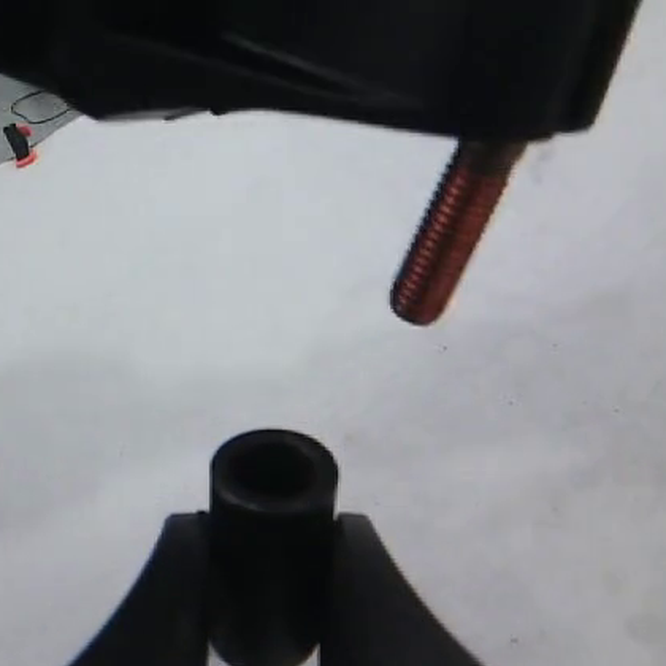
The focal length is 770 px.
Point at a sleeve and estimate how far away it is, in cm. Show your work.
Pixel: (273, 478)
Opposite edges: (209, 548), (331, 555)
Size in pixels = sqrt((331 - 209)^2 + (555 - 548)^2) = 122 px
Real size ≈ 1.7 cm
Depth = focal length * real size / size in pixels = 770 * 1.7 / 122 = 10.7 cm
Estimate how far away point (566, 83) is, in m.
0.092
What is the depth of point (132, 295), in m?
0.481
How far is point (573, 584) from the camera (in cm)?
28.4
